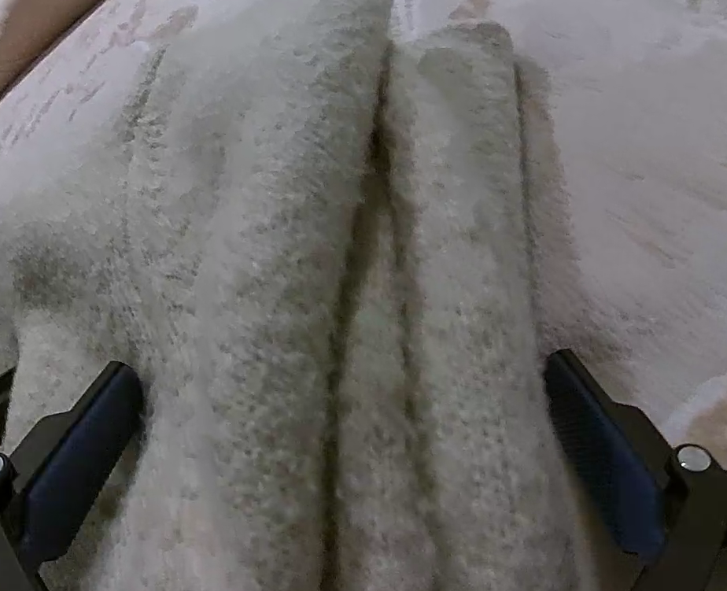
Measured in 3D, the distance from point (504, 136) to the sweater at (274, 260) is 69 mm.
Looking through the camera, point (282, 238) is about 97 mm away.
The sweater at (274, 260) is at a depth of 96 mm.
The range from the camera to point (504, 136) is 120 mm.
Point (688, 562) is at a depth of 49 mm.
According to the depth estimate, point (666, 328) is 99 mm from the camera.
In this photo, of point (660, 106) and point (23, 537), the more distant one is point (660, 106).
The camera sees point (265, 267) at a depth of 95 mm.
